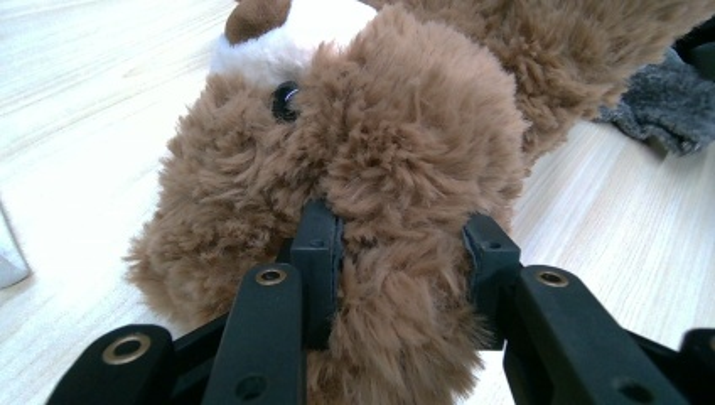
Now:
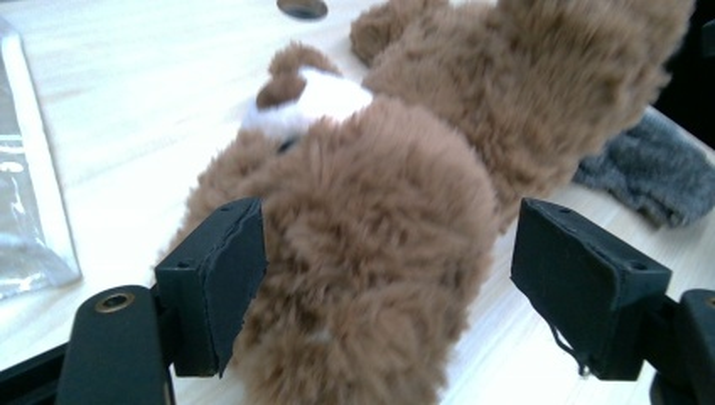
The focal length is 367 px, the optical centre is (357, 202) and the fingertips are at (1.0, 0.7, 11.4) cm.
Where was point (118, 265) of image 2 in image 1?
[80, 257]
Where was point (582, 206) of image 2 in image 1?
[587, 143]
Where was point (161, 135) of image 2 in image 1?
[107, 93]
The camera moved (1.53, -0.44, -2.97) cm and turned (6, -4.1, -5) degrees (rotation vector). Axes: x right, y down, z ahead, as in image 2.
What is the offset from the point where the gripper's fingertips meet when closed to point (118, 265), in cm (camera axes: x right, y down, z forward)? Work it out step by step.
Match in image 1: (80, 257)
Lens distortion: small
With the camera's turn undone = (80, 257) rotated by (-6, 4.1, 5) degrees = (110, 271)
Shift in x = 110 − 118 = -8 px, too small to triangulate
Depth ≈ 19.0 cm
Right of the camera = (x − centre x) × depth / focal length = (118 − 357) × 19.0 / 367 = -12.4 cm
Down from the camera = (y − centre y) × depth / focal length = (265 − 202) × 19.0 / 367 = 3.3 cm
Offset = (right, down, depth) − fingertips = (-12.4, 3.3, 19.0) − (1.0, 0.7, 11.4) = (-13.4, 2.6, 7.6) cm
Between the fingers? no
